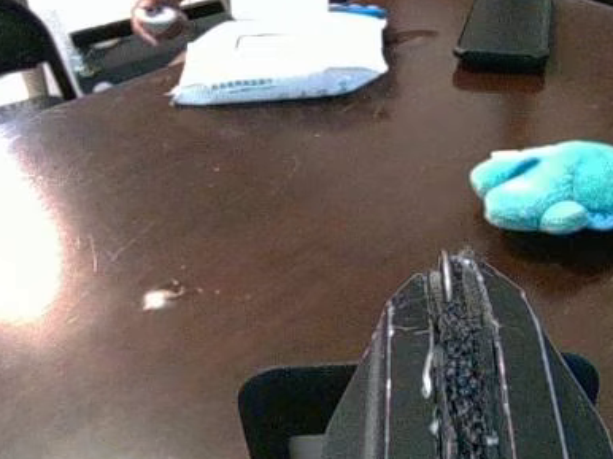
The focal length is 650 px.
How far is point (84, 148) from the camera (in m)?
0.46
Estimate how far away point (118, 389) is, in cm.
29.5
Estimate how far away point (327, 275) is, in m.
0.35
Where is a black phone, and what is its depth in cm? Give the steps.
Location: (507, 29)
Edge pixels: (464, 27), (549, 32)
Span in pixels = √((549 − 464)² + (32 − 27)²) = 85 px
Real span ≈ 7.2 cm
Depth = focal length × real span ÷ span in pixels = 650 × 7.2 ÷ 85 = 55.1 cm
